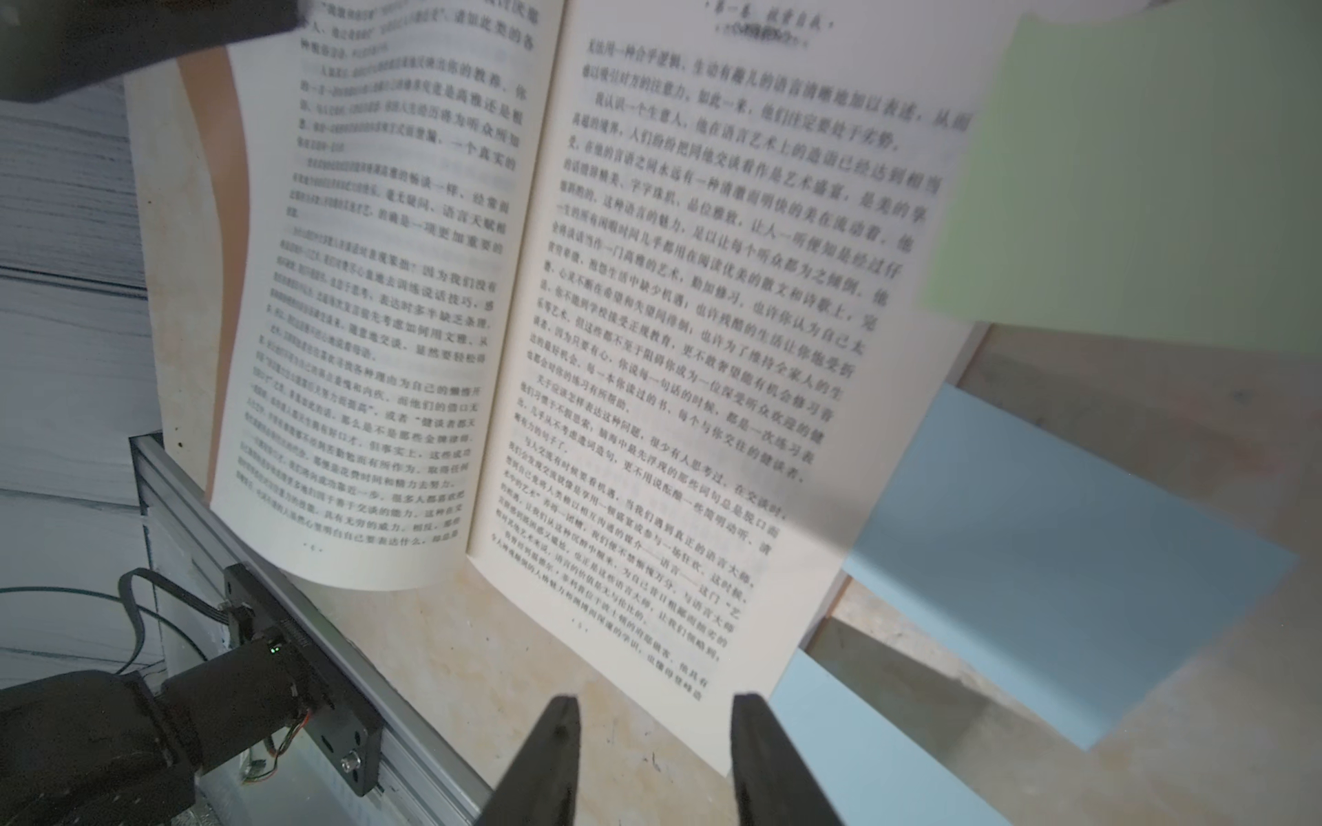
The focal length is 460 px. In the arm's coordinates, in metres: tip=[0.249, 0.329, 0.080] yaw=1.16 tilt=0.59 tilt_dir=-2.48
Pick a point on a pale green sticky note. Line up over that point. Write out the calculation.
Pale green sticky note: at (1145, 164)
Where the gripper would land: (764, 579)
Gap right in the picture ≈ 0.069 m
Gap up in the picture ≈ 0.098 m
Picture right, in the arm's axes = (cos(yaw), sin(yaw)) = (cos(1.16), sin(1.16)) = (0.399, 0.917)
Picture up, in the arm's axes = (-sin(yaw), cos(yaw)) = (-0.917, 0.399)
Move = gap right × picture right + gap up × picture up = 0.069 × (0.399, 0.917) + 0.098 × (-0.917, 0.399) = (-0.062, 0.102) m
Goal = tip + move = (0.249, 0.329) + (-0.062, 0.102) = (0.187, 0.431) m
Length of the move = √((-0.062)² + 0.102²) = 0.119 m
Lined up already (within 0.02 m)? 0.119 ≥ 0.02, so no
